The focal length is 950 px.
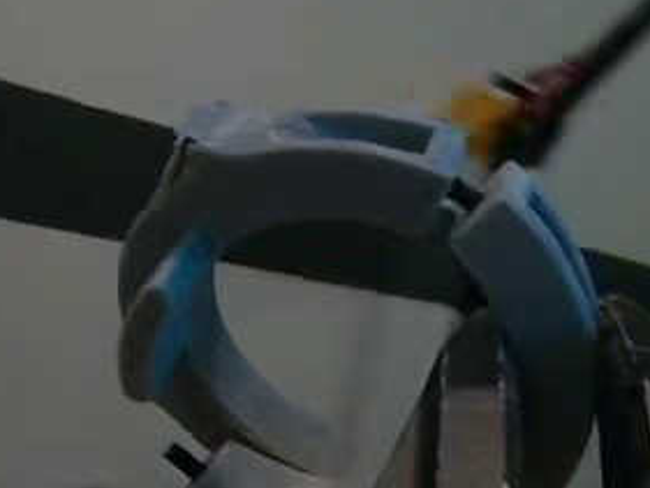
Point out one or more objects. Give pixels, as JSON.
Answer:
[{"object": "light blue split ring", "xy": [334, 327]}]

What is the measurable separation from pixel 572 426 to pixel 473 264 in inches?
0.86

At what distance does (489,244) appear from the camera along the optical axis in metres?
0.099

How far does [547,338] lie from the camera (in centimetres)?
10.1

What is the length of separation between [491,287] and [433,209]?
1.2cm

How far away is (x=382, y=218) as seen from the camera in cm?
10.9

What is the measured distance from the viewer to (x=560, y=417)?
0.104 m

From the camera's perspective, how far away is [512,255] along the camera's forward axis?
0.326 ft

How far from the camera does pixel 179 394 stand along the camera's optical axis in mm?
127

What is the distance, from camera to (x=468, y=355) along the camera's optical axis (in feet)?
0.295

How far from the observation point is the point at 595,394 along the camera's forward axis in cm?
9.9

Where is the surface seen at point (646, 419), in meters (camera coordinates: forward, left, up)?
(0.080, -0.028, -0.015)

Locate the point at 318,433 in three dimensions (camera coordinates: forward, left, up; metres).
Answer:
(0.130, 0.001, -0.025)

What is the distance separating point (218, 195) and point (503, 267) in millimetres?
35

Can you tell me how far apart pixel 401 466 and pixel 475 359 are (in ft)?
0.046
